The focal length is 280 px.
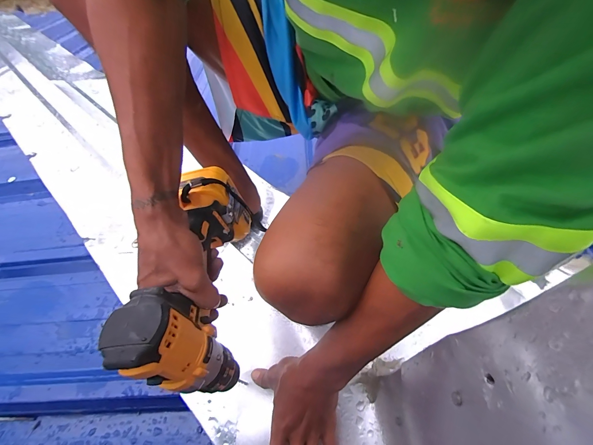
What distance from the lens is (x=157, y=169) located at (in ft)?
0.836

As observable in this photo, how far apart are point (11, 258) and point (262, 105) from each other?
0.623 meters

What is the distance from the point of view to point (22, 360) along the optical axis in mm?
471

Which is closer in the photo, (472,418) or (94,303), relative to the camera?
(472,418)

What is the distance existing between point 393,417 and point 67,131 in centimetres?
110.1

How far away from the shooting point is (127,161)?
0.248m

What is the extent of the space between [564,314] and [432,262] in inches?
2.85

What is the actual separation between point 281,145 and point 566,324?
74.7 cm

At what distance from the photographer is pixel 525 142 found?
13.1cm

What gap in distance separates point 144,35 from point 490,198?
0.911 ft

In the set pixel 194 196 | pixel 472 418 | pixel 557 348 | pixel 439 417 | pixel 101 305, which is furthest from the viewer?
pixel 101 305

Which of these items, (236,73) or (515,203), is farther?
(236,73)

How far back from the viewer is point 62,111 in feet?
3.055

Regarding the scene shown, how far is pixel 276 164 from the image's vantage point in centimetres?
76.2

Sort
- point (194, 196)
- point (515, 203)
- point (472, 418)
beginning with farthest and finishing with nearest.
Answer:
point (194, 196) > point (472, 418) > point (515, 203)

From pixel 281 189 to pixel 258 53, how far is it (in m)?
0.337

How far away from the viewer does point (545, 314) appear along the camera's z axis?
0.123 m

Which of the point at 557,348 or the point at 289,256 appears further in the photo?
the point at 289,256

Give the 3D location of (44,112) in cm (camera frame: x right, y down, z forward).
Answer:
(-84.7, -36.8, 94.7)

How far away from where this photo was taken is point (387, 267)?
21.7cm

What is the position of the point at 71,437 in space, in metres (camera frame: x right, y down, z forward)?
(-0.321, 0.307, 0.403)

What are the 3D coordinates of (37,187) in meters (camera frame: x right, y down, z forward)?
(-0.681, -0.092, 0.741)

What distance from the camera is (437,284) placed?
0.608 ft
